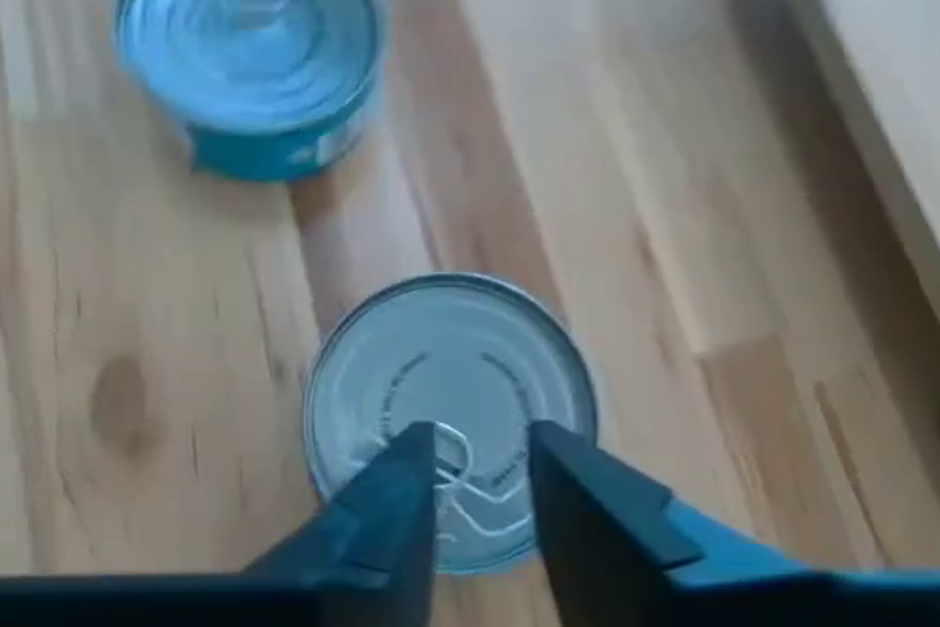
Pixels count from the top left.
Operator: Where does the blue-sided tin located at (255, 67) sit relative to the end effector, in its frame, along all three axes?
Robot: 0.068m to the left, then 0.069m up, then 0.118m forward.
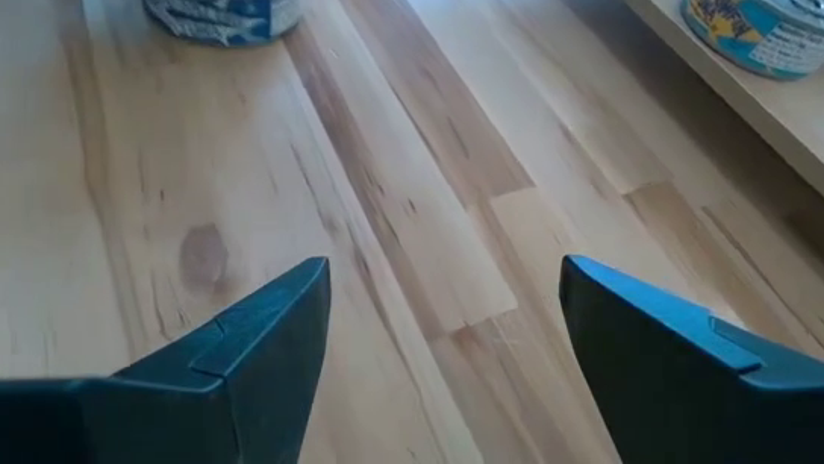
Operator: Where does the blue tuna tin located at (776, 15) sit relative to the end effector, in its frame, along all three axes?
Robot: 0.174m to the right, then 0.052m up, then 0.165m forward.
